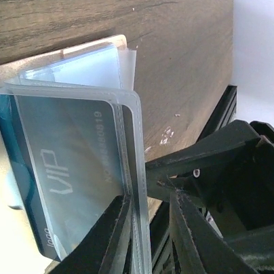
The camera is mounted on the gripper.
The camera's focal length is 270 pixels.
- Do I correct left or right to get aligned with the bluish card seen at column 69, row 172?
- Left!
- What's the forward offset of the bluish card seen at column 69, row 172 from the fingertips along the tool axis?
- The bluish card seen at column 69, row 172: 0.013 m.
- What vertical jog, in the gripper's frame, puts the fingertips in line with the bluish card seen at column 69, row 172?
- Just 0.007 m up.
